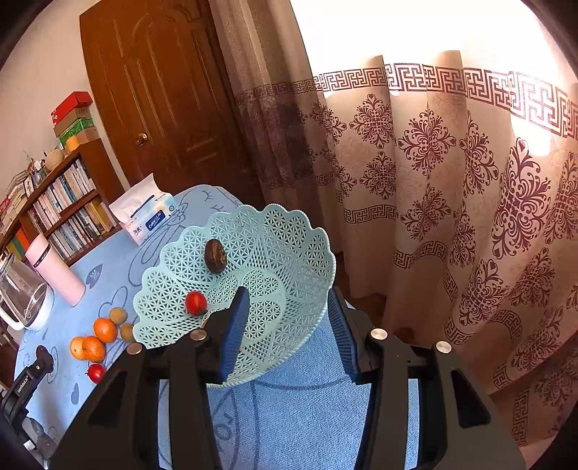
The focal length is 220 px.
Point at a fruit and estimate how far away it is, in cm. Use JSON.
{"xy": [215, 256], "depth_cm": 25.2}
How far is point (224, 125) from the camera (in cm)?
111.9
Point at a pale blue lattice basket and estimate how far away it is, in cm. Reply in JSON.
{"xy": [284, 260], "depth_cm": 25.8}
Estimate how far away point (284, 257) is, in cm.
25.8
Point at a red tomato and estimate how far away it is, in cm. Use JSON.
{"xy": [195, 302], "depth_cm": 21.9}
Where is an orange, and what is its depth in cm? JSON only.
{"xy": [109, 332], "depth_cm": 20.8}
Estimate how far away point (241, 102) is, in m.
0.83
